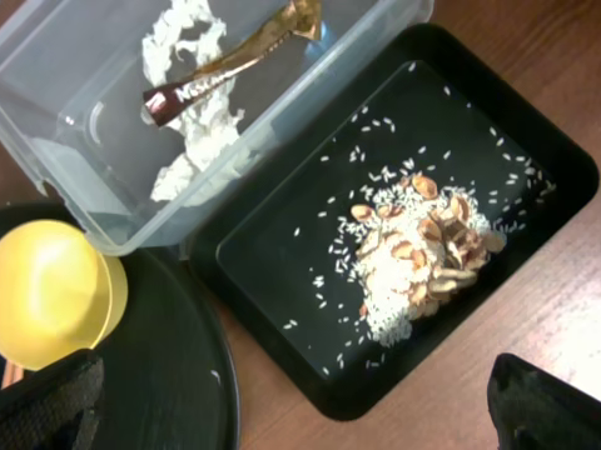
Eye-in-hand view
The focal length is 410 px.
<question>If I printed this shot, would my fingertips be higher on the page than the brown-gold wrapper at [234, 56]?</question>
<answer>no</answer>
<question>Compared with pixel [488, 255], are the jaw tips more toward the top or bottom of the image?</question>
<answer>bottom</answer>
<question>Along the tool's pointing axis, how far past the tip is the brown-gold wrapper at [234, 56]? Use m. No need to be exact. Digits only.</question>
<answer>0.30</answer>
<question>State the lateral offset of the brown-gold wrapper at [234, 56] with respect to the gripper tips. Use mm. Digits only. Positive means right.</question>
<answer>-51</answer>
